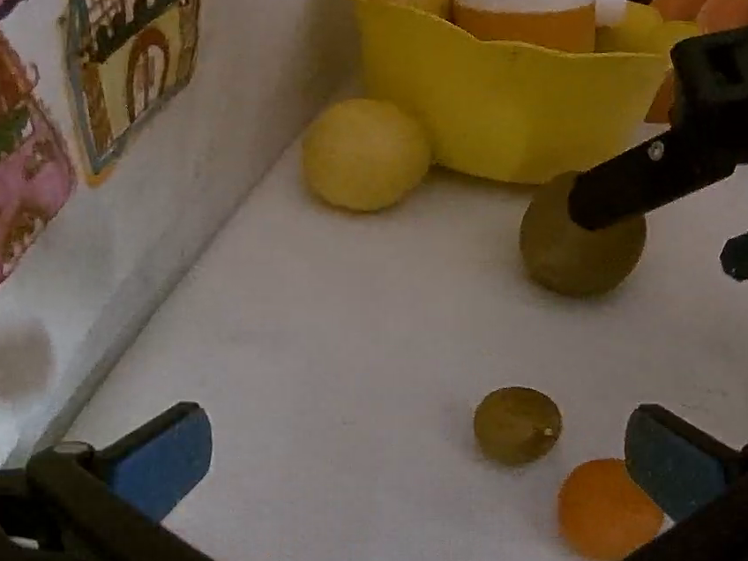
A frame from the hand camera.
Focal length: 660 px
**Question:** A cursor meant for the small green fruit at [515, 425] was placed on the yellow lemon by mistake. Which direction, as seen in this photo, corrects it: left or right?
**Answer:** right

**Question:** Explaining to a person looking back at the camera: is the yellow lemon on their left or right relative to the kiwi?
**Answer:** right

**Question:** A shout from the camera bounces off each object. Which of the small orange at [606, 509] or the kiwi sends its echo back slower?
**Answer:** the kiwi

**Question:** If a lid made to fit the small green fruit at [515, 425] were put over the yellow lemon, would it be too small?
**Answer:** yes

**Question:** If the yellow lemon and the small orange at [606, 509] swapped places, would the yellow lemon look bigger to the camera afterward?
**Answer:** yes

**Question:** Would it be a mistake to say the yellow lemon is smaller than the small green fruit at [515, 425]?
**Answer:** yes

